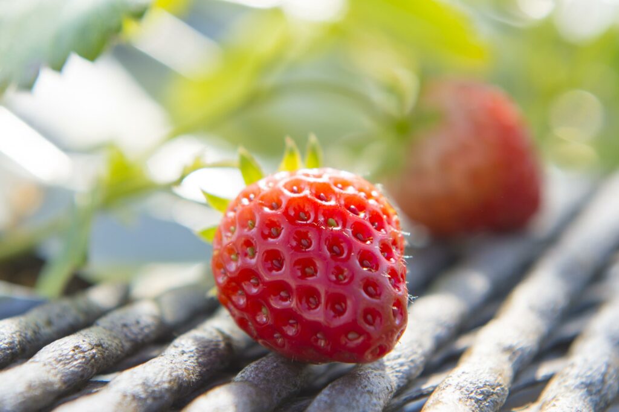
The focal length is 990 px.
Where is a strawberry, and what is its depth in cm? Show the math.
Pixel: (314, 266)
Opposite edges: (241, 192), (392, 348)
Apparent size = √((392 - 241)² + (348 - 192)²) = 217 px
Actual size ≈ 2.9 cm
Distance = focal length × actual size / apparent size = 990 × 2.9 / 217 = 13.2 cm
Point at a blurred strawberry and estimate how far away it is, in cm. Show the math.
Pixel: (469, 162)
Opposite edges: (466, 232), (471, 82)
Apparent size = √((471 - 466)² + (232 - 82)²) = 150 px
Actual size ≈ 2.9 cm
Distance = focal length × actual size / apparent size = 990 × 2.9 / 150 = 19.1 cm
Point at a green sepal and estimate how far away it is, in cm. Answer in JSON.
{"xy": [249, 167], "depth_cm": 14.8}
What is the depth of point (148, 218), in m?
0.21
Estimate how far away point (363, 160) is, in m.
0.20
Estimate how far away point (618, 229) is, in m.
0.20
